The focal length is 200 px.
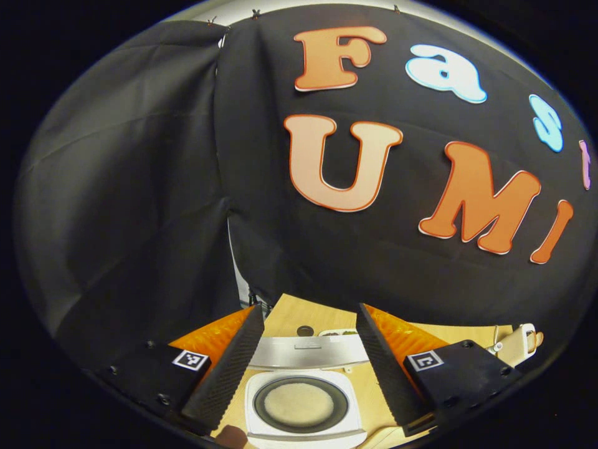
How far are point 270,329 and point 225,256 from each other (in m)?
0.432

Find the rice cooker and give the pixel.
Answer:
(304, 405)

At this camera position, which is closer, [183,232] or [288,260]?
[183,232]

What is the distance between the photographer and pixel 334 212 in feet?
1.995

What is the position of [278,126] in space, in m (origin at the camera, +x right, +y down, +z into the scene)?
(-0.070, -0.354, 0.566)

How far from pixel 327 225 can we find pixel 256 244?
14.76 inches

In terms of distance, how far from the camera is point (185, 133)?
0.505 m

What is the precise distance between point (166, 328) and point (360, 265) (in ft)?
2.598

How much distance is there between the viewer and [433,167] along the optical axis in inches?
16.01

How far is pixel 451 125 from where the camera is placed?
1.082 feet

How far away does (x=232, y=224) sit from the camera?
32.48 inches

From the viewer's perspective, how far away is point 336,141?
1.632ft

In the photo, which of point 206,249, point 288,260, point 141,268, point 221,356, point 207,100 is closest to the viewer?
point 221,356

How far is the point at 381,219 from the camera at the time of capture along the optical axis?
0.542 metres

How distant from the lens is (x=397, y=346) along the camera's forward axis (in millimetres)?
77

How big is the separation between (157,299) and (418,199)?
89.4 centimetres

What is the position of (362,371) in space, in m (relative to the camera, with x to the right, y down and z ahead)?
(0.177, 0.487, 0.405)

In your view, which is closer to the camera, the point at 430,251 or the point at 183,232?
the point at 430,251
